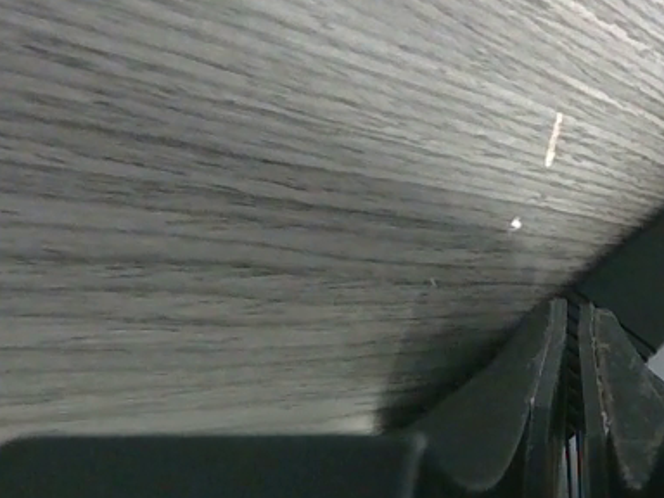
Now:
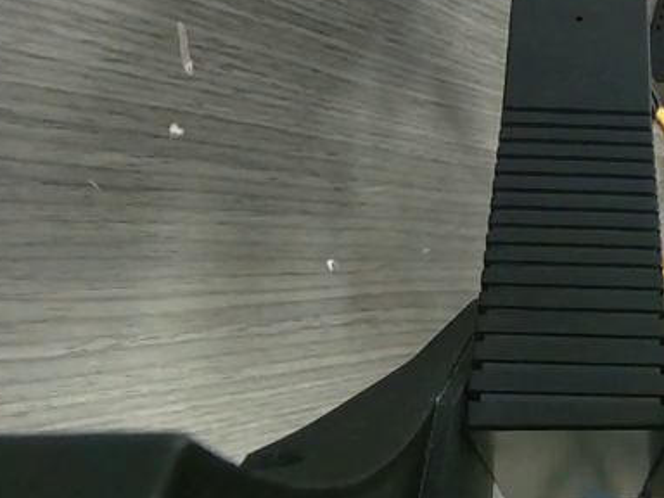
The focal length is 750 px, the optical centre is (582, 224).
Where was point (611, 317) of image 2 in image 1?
moved
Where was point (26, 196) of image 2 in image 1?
[377, 296]
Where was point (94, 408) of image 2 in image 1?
hidden
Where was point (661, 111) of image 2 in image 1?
out of view
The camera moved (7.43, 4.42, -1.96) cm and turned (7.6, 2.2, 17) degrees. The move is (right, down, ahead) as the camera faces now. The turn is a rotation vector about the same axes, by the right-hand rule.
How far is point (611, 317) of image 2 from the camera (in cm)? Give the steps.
In image 1: it moved, so can't triangulate
Depth by eye ≈ 11.4 cm
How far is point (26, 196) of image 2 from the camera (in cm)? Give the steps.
In image 1: (377, 296)
Lens distortion: too large to triangulate
Depth by eye ≈ 14.1 cm
